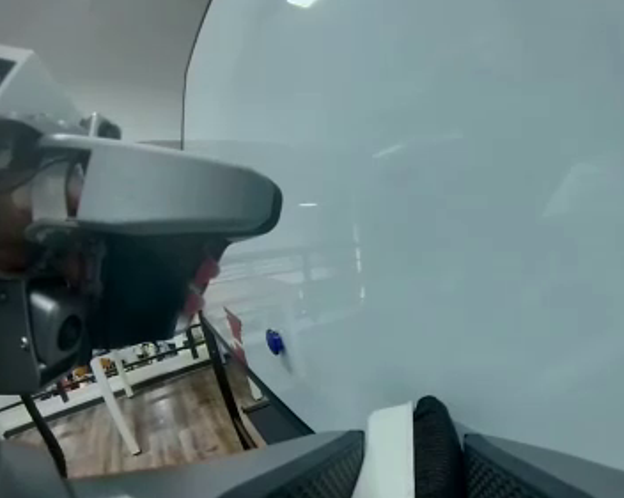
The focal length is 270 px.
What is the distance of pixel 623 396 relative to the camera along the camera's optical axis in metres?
0.039

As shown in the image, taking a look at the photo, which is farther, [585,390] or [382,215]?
[382,215]

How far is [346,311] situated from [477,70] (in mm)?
154

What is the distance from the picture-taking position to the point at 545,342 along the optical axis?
0.220ft

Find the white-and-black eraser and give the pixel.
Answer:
(403, 493)

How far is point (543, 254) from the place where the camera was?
7.0cm

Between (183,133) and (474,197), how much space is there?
94.7 cm

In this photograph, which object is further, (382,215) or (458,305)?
(382,215)

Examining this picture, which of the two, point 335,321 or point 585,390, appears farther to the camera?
point 335,321

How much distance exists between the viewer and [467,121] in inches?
3.79

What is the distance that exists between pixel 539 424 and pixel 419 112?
152 mm

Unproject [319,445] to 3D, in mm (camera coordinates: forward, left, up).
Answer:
(86, 2, -72)

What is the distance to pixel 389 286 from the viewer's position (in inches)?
5.59

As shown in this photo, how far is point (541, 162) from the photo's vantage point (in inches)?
2.75

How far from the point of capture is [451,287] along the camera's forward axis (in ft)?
0.347

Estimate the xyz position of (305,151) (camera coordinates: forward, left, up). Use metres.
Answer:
(0.214, 0.007, 0.075)

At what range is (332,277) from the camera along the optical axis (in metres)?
0.191

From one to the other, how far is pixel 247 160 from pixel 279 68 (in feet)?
0.364
